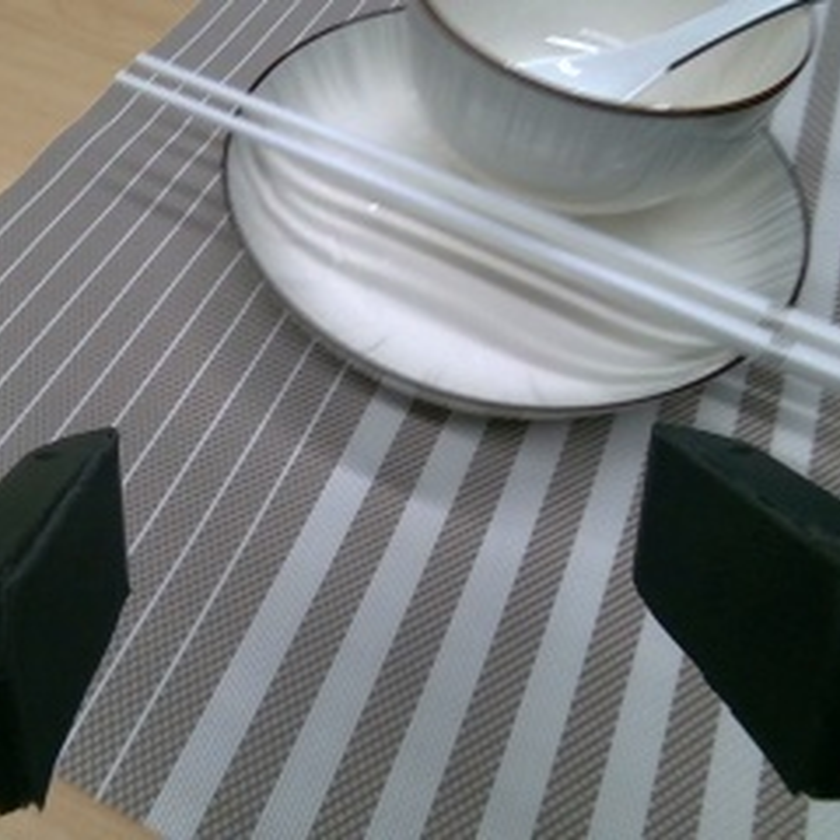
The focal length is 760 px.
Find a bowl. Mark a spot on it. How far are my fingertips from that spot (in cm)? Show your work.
Where the fingertips would meet: at (377, 464), depth ≈ 11.2 cm
Bowl: at (600, 155), depth ≈ 20.1 cm
Ahead = object depth - fingertip depth = 20.1 - 11.2 = 8.9 cm
Right of the fingertips ≈ 6.6 cm
Down from the fingertips ≈ -7.7 cm
Straight-line distance = √(ahead² + right² + down²) = √(8.9² + 6.6² + (-7.7)²) = 13.5 cm
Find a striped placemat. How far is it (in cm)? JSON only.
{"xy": [393, 670], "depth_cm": 18.9}
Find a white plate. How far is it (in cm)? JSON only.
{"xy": [407, 299], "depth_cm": 24.3}
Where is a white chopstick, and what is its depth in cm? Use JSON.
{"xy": [827, 355], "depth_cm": 20.2}
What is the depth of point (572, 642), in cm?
19.4
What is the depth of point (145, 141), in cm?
28.4
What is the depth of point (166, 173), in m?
0.28
